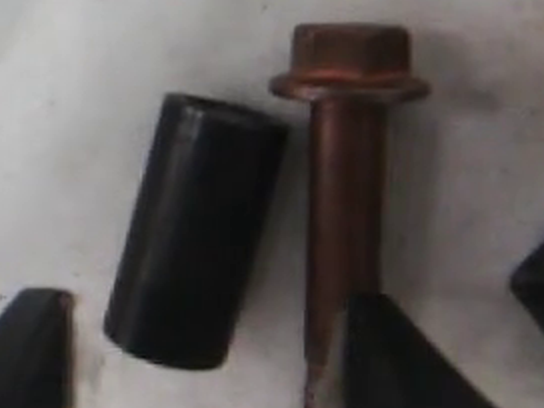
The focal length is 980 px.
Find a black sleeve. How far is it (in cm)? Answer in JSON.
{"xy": [197, 229], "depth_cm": 12.7}
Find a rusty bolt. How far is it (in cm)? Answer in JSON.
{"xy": [347, 237], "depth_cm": 12.5}
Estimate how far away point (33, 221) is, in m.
0.148
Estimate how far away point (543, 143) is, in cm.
12.9
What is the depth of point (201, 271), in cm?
12.8
